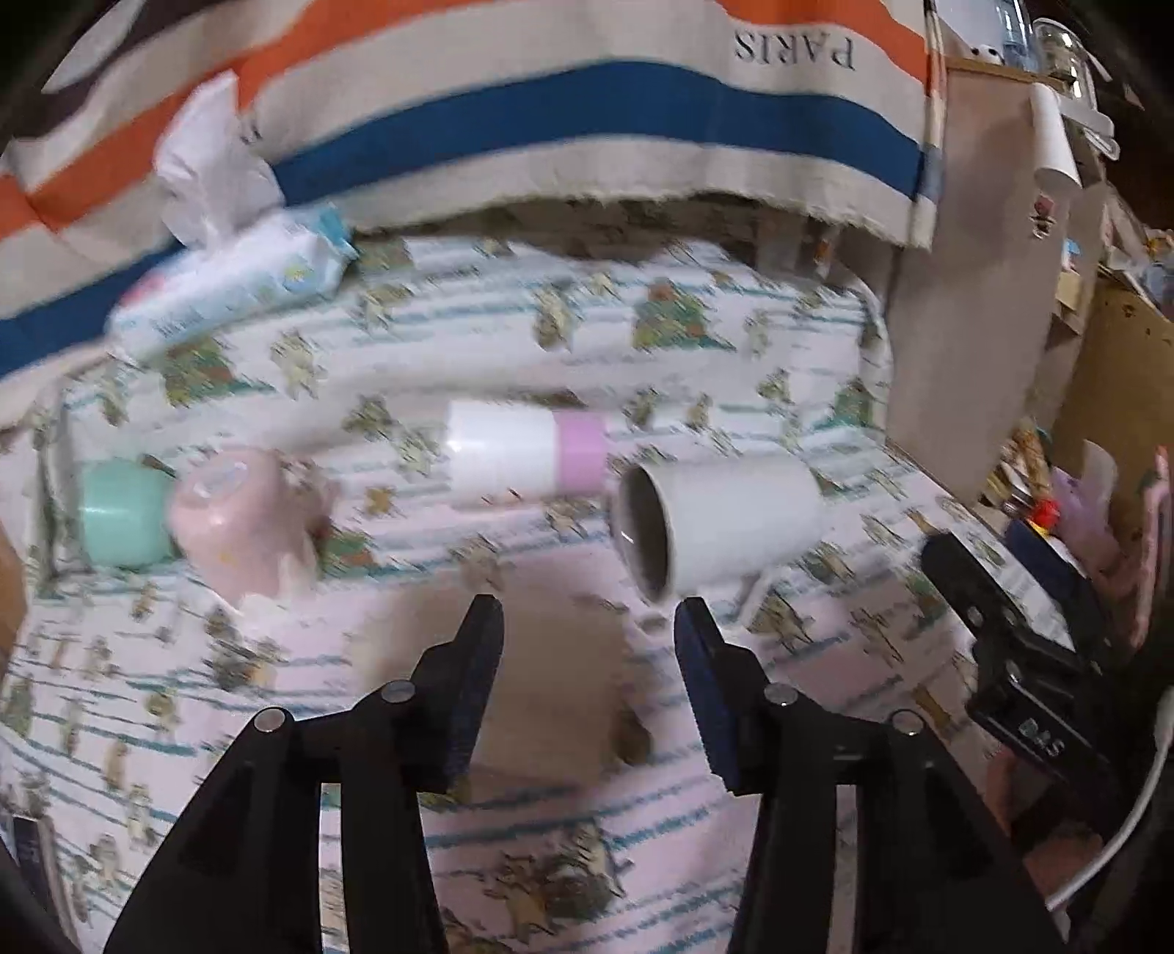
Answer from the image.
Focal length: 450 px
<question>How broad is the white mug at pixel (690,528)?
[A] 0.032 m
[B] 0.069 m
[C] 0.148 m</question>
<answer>B</answer>
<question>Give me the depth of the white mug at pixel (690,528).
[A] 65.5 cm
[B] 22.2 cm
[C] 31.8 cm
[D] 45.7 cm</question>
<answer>B</answer>
